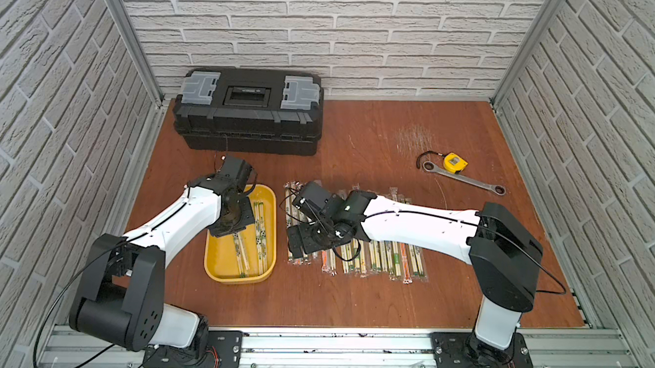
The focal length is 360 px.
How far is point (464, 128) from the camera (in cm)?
116.0
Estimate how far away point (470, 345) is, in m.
0.68
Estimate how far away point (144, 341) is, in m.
0.44
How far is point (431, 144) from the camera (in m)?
1.11
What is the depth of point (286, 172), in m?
1.05
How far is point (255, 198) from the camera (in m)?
0.96
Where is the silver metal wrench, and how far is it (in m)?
(431, 167), 1.053 m
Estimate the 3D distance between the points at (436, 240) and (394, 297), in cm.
38.9
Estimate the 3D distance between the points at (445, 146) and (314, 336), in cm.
66.3
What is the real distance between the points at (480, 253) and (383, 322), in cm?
44.0
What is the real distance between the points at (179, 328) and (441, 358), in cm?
53.6
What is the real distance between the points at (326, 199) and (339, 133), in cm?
48.9
